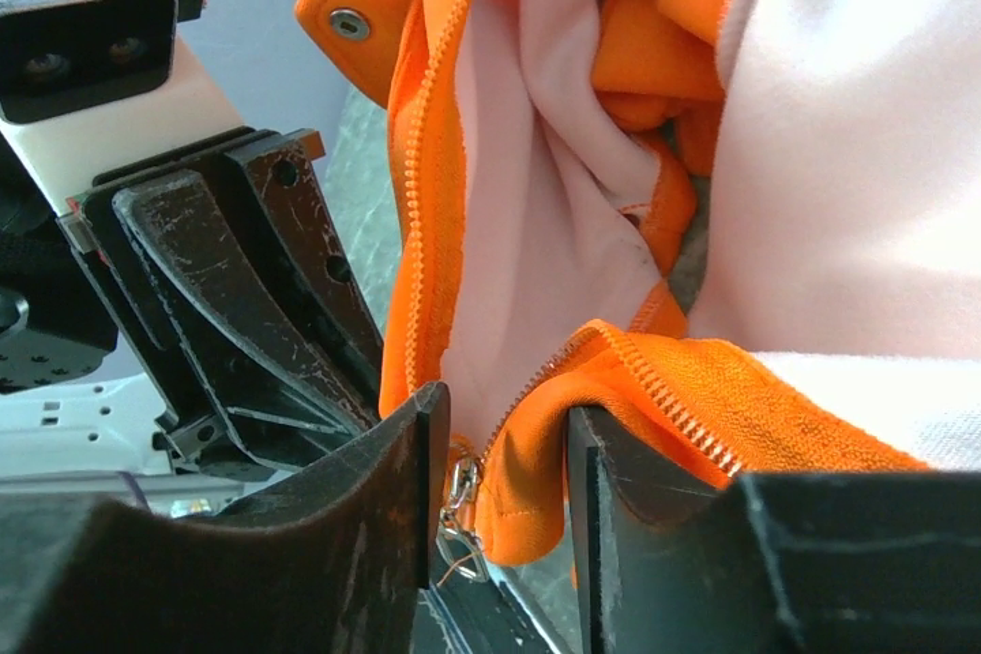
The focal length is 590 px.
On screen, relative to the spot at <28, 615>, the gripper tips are higher.
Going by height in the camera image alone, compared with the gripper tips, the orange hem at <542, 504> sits lower.
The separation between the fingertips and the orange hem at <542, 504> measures 1.1 inches.
